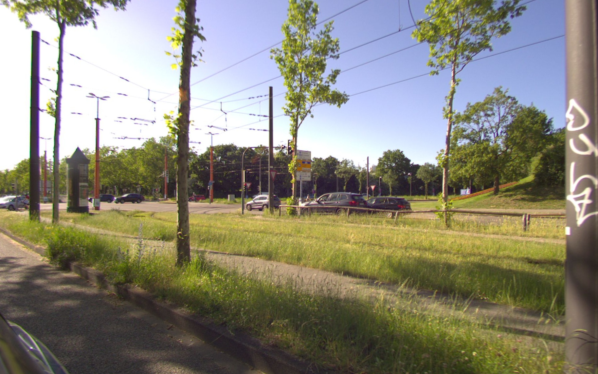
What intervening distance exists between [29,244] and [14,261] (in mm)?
2378

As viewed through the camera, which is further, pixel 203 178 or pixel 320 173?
pixel 203 178

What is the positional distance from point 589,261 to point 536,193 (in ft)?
105

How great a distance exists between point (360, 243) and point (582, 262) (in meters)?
4.85

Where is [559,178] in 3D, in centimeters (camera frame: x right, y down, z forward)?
(2568, -79, 3226)

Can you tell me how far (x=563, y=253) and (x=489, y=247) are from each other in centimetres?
139

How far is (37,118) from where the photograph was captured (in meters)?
14.3

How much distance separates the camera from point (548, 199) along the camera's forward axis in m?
30.7

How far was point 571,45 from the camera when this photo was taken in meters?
2.07

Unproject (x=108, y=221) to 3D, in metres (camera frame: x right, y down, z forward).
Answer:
(-8.71, 1.54, 14.92)

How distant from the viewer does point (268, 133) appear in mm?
21526

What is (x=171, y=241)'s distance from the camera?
9.95 meters

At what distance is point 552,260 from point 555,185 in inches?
1280

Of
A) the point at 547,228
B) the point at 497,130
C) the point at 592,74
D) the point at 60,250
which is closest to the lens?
the point at 592,74

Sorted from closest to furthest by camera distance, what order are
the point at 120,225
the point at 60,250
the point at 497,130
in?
the point at 60,250
the point at 120,225
the point at 497,130

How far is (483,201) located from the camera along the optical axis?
36.8 meters

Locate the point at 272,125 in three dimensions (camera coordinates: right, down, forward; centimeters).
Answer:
(-174, -398, 2165)

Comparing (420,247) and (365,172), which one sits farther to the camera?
(365,172)

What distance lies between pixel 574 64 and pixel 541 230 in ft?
39.7

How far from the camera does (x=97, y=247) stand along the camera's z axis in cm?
790

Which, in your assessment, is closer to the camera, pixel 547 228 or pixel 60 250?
pixel 60 250

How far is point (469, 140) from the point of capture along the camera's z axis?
119ft

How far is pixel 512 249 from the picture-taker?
7.62m
